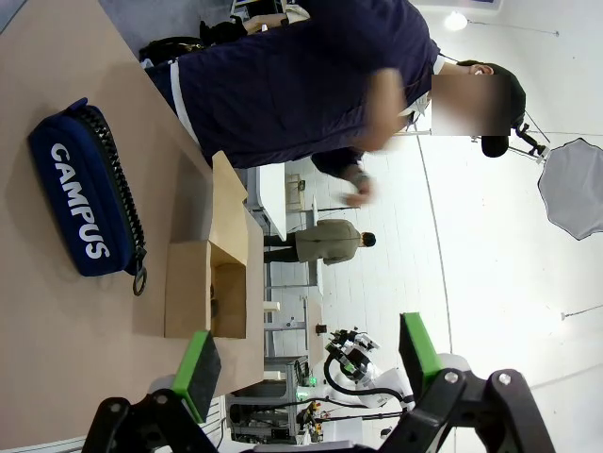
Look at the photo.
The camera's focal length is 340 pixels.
The straight-line distance between the point at (x=30, y=293) and the box at (x=189, y=300) is 32.3 cm.
The straight-line distance between the point at (x=526, y=44) and the point at (x=548, y=322) is 428.2 cm.
The straight-line distance between the point at (x=489, y=364) and the point at (x=251, y=328) is 390.4 cm.
The straight-line distance between the point at (x=303, y=109) and the point at (x=101, y=277) is 58.3 cm.
In terms of distance to the camera, between the point at (x=303, y=109) and the box at (x=189, y=300) the larger belongs to the point at (x=303, y=109).
